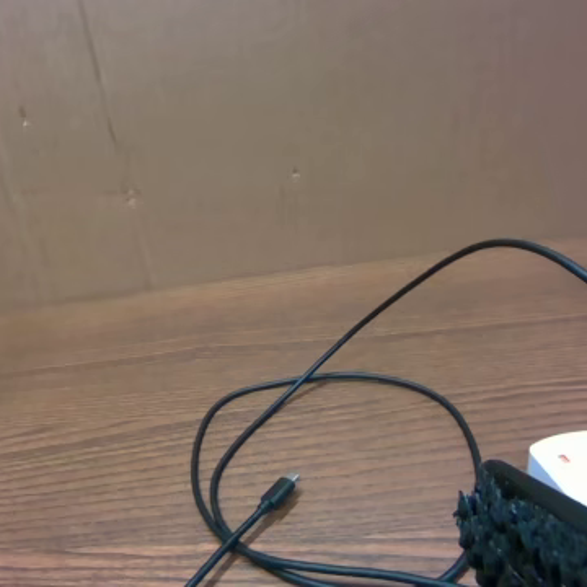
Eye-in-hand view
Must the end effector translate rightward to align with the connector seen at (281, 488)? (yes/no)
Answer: Yes
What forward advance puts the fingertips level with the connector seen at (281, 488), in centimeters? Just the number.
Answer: 16.9
